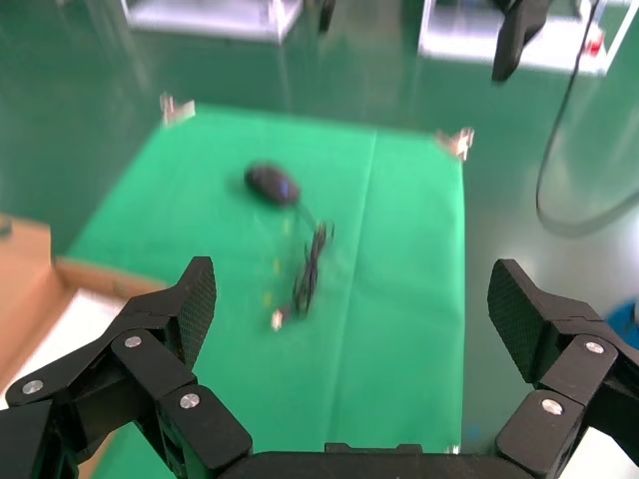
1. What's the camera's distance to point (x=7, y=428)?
8.1 centimetres
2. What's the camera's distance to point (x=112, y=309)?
57.2 centimetres
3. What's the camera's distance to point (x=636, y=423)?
9.7 centimetres
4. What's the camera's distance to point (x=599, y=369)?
9.5 centimetres
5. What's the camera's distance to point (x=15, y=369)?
52.4 centimetres
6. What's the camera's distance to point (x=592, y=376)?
9.3 centimetres
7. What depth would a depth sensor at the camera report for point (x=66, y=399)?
9.3 centimetres
